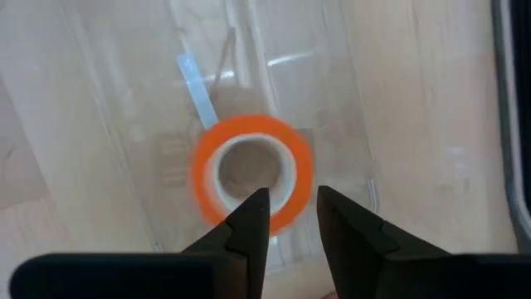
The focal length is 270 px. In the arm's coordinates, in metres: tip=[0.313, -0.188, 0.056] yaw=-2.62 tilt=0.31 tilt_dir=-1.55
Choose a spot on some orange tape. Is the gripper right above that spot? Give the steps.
Orange tape: pixel (250, 171)
Where the gripper would land: (269, 172)
Offset right in the image: about -0.011 m
Offset up in the image: about 0.001 m
Image right, in the arm's axes = (cos(yaw), sin(yaw)) = (cos(-2.62), sin(-2.62)) = (-0.867, -0.498)
Image up, in the arm's axes = (-sin(yaw), cos(yaw)) = (0.498, -0.867)
Move = offset right * image right + offset up * image up = -0.011 * (-0.867, -0.498) + 0.001 * (0.498, -0.867) = (0.010, 0.005) m
Goal = tip + move = (0.313, -0.188) + (0.010, 0.005) = (0.323, -0.183) m
Length of the move = sqrt(0.010^2 + 0.005^2) = 0.011 m
Lined up (within 0.02 m)? 0.011 < 0.02, so yes
